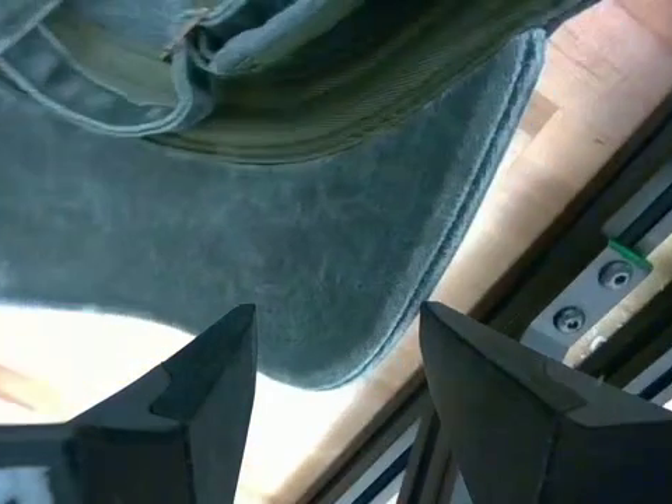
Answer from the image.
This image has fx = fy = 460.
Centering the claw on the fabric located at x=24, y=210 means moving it 104 mm left and 16 mm up.
